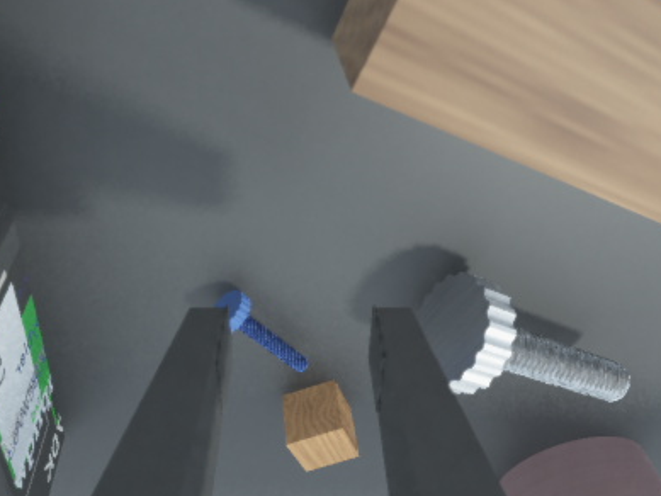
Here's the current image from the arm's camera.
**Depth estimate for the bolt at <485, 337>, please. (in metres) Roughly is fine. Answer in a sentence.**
The range from the camera to the bolt at <485, 337> is 0.16 m.

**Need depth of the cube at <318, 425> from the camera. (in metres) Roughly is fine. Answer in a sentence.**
In this image, the depth of the cube at <318, 425> is roughly 0.20 m.

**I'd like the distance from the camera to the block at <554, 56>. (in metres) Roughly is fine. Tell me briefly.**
The depth of the block at <554, 56> is 0.11 m.

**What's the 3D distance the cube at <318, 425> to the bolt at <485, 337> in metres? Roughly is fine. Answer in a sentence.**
Measured point to point, the cube at <318, 425> and the bolt at <485, 337> are 0.08 m apart.

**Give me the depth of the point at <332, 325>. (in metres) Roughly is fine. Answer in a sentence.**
Along the camera's viewing axis, the point at <332, 325> is 0.19 m out.

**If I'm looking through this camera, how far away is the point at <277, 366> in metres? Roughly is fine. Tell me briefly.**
The camera depth at the point at <277, 366> is 0.20 m.

